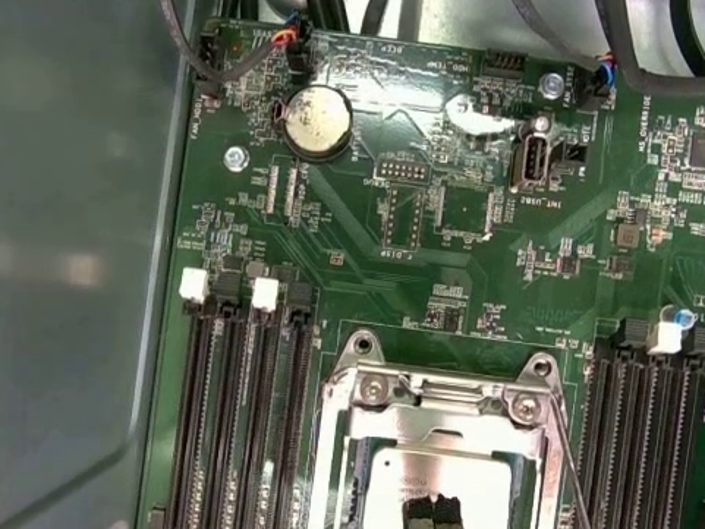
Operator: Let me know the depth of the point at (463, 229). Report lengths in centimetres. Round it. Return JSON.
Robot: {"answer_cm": 18}
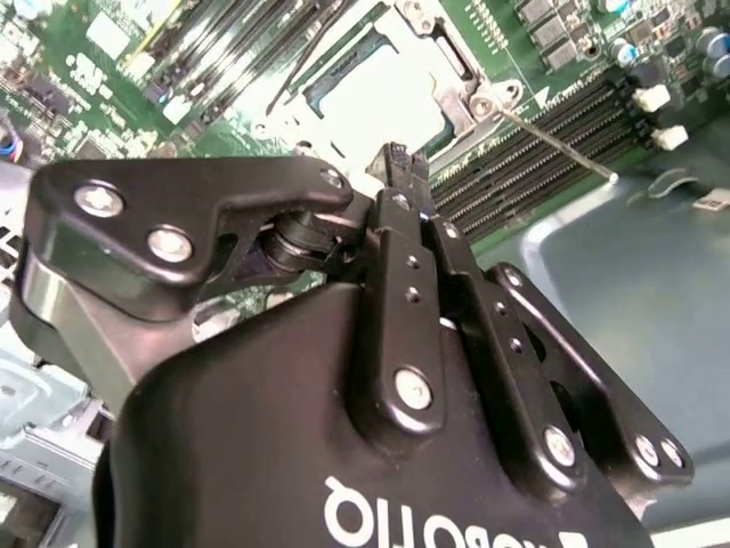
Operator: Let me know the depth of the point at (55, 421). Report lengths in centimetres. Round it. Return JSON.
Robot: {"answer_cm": 22}
